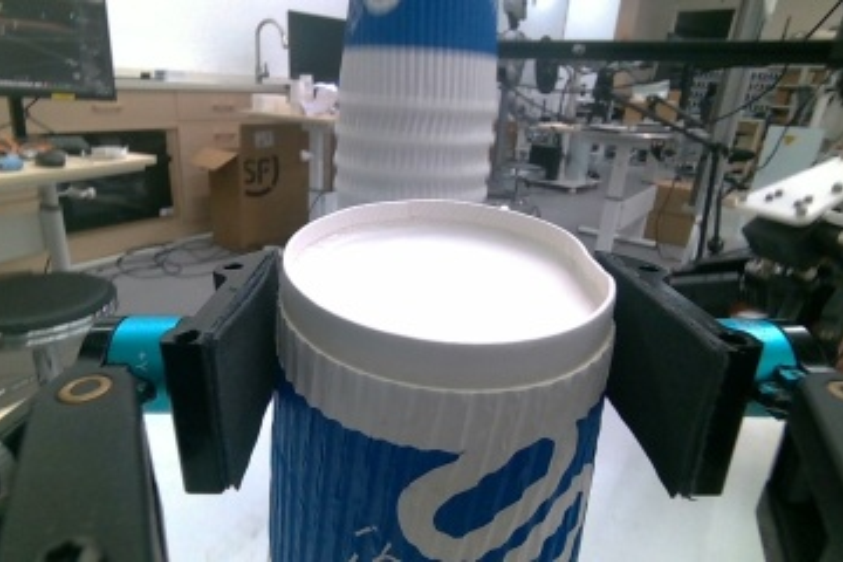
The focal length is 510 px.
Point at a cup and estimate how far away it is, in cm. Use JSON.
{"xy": [443, 387], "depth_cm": 7.0}
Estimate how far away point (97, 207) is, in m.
2.413
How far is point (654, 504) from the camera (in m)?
0.349
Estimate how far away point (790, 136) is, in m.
4.439
